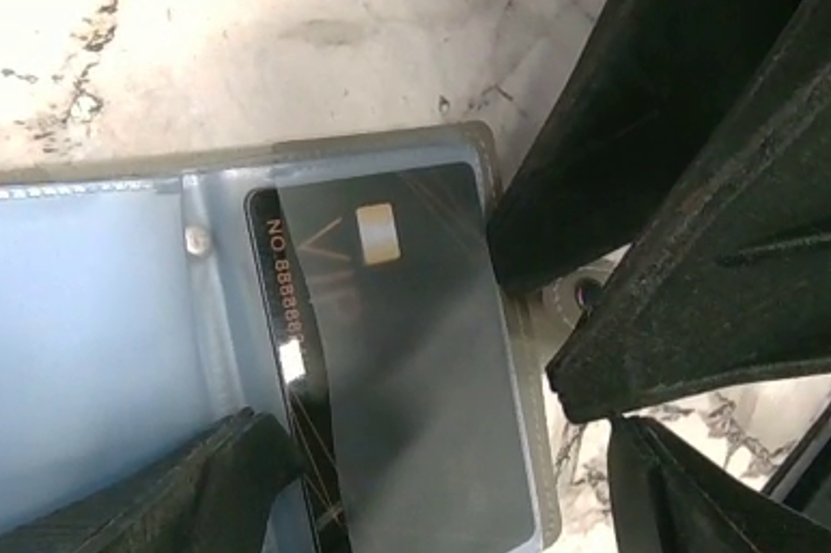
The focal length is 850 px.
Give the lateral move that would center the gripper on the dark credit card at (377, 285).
Left 12 mm.
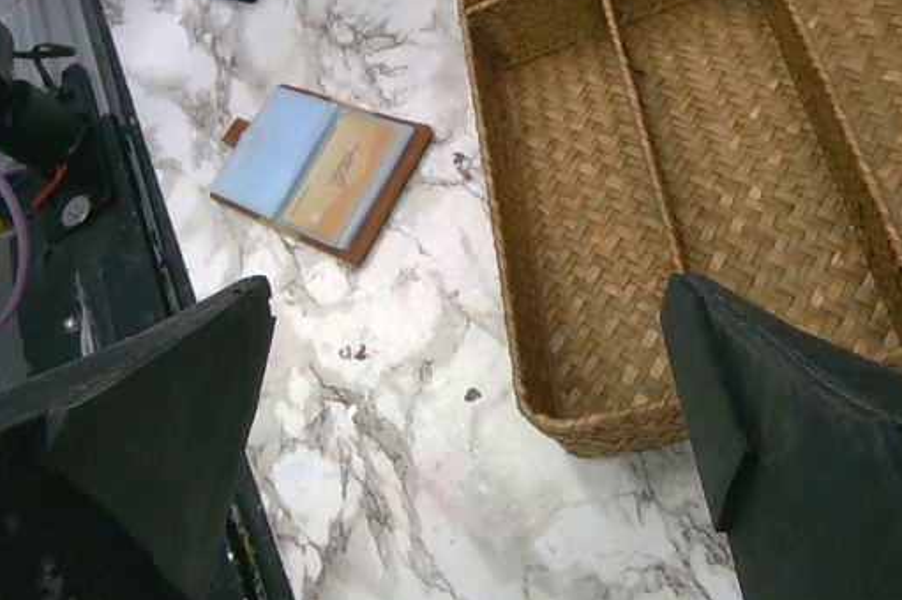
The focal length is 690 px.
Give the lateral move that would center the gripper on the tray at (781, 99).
Right 163 mm.
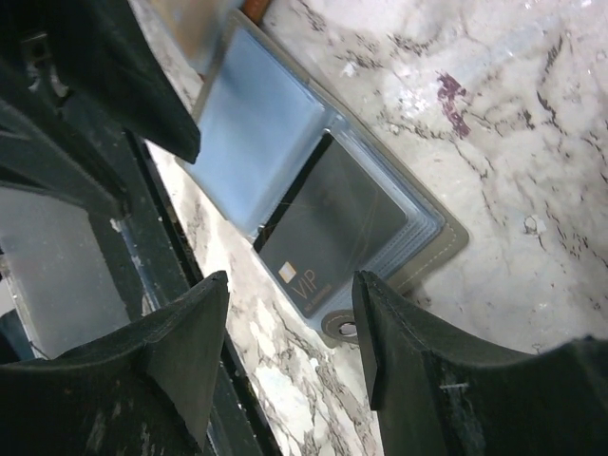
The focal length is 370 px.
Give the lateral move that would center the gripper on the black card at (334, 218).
Right 19 mm.
